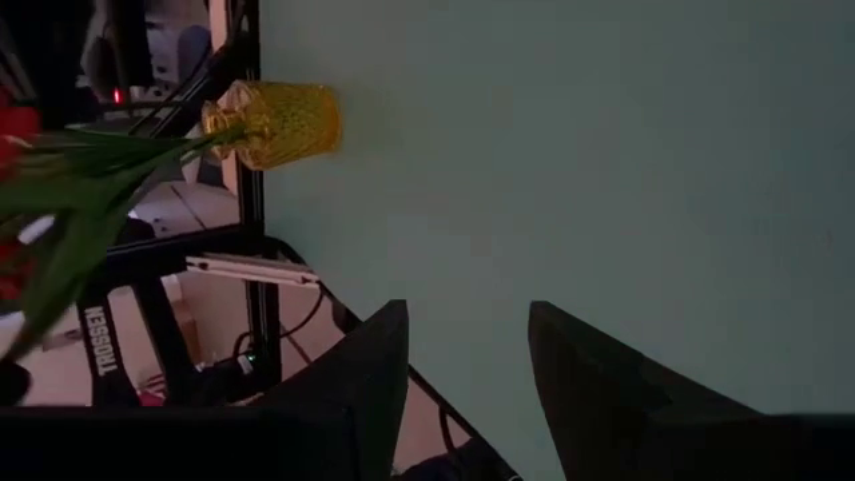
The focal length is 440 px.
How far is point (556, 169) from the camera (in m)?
0.234
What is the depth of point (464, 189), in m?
0.286
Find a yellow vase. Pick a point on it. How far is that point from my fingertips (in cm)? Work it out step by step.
Where the fingertips would meet: at (474, 316), depth ~ 10.9 cm
Yellow vase: at (274, 123), depth ~ 33.4 cm
Ahead = object depth - fingertip depth = 33.4 - 10.9 = 22.5 cm
Right of the fingertips ~ -13.2 cm
Down from the fingertips ~ -11.0 cm
Straight-line distance = sqrt(ahead**2 + right**2 + down**2) = sqrt(22.5**2 + (-13.2)**2 + (-11.0)**2) = 28.3 cm
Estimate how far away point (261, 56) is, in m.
0.445
